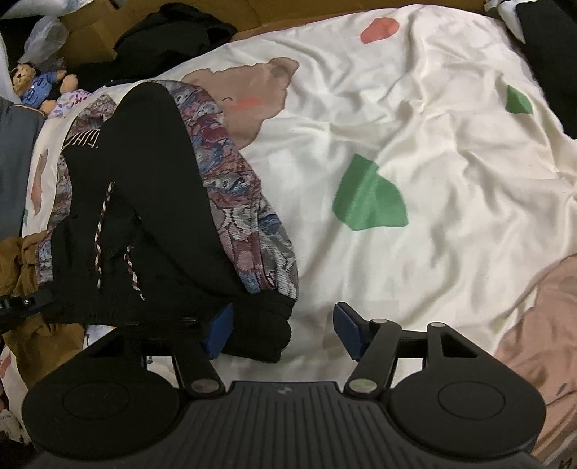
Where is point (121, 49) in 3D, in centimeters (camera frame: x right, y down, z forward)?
(-34.2, -40.6, 37.1)

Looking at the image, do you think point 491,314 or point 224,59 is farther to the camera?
point 224,59

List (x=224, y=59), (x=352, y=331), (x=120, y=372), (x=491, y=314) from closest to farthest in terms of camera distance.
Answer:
(x=120, y=372) < (x=352, y=331) < (x=491, y=314) < (x=224, y=59)

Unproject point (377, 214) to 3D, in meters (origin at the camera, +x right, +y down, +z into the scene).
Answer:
(0.061, -0.022, 0.176)

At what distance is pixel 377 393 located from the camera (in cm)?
5.4

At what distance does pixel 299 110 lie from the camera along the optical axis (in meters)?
0.240

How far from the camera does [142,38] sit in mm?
359

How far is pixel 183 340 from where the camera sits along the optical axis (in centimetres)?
7.7

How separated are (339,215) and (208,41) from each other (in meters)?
0.456

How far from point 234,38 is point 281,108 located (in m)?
0.336

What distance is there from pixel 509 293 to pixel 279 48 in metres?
0.381

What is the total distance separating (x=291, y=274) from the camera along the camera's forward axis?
0.152m

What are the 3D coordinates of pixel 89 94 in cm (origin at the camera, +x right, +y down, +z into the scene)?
(-54.7, -42.0, 51.3)

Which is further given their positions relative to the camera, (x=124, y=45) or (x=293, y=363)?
(x=124, y=45)

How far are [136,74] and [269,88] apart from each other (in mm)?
369

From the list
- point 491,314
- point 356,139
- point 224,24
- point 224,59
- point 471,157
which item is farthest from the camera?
point 224,24

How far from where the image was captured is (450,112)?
0.602 ft

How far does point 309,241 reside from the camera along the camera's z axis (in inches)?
7.50

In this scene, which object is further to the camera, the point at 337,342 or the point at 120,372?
the point at 337,342

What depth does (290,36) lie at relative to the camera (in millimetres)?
308

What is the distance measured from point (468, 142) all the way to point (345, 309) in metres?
0.169

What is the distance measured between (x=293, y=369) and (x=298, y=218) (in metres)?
0.105

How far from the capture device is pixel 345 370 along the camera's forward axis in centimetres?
14.7
